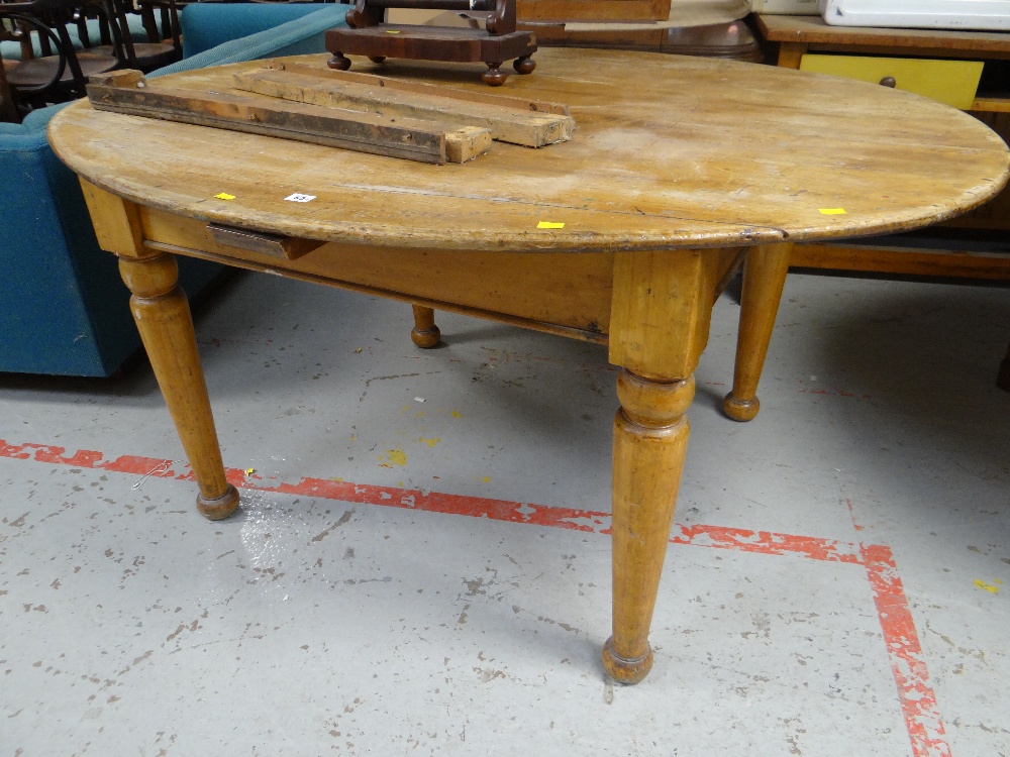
Distance of the drawer front seen at (907, 75) from camera < 200 centimetres? True or false?
=> False.
What distance separates the turned table leg seen at (651, 426) from the camera? Round it. Say it as you would aloud.
=> One hundred sixty-eight centimetres.
What depth does the camera see the stack of timber seen at (342, 113) at? Round it. Say it as you would aloud.
=> One hundred ninety-three centimetres.
So how far away from us is the wooden batten seen at (294, 119) in this picture? Round it. Say it as you would aloud.
=> One hundred eighty-seven centimetres.
From the camera, how far is the mahogany furniture base seen at (435, 47)? Round it. Say it as you would aloud.
=> Two hundred twenty-seven centimetres.
